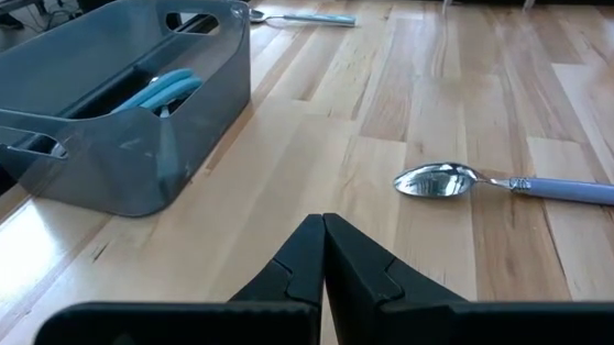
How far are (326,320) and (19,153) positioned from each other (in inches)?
8.02

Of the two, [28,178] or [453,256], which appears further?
[28,178]

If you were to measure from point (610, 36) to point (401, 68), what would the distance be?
10.14 inches

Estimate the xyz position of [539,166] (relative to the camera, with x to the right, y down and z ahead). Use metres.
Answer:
(0.165, -0.004, 0.257)

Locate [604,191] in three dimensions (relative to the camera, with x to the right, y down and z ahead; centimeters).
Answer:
(18.4, 1.2, 22.7)

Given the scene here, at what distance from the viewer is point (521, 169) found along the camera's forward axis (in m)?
0.255

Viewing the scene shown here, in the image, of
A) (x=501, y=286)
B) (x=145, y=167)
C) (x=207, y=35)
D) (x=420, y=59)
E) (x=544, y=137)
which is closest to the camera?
(x=501, y=286)

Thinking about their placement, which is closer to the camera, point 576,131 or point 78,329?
point 78,329

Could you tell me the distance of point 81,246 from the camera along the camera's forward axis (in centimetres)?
21.2

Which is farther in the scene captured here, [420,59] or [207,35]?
[420,59]

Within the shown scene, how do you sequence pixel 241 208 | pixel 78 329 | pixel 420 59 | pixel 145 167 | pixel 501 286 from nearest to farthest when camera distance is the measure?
pixel 78 329, pixel 501 286, pixel 145 167, pixel 241 208, pixel 420 59

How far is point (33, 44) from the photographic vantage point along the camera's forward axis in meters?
0.260

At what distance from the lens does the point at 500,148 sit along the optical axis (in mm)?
273

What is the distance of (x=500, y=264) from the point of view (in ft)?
0.647

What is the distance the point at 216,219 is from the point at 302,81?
0.630 feet

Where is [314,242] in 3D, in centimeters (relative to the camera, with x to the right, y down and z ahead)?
(0.2, 1.6, 8.3)

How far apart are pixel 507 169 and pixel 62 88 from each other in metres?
0.357

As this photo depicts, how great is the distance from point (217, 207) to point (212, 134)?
0.068 metres

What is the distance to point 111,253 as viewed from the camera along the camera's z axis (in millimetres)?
208

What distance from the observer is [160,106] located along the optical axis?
1.033 feet

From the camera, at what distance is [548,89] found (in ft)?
1.101

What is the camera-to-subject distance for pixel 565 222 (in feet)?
0.715

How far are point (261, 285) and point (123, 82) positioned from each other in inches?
13.67
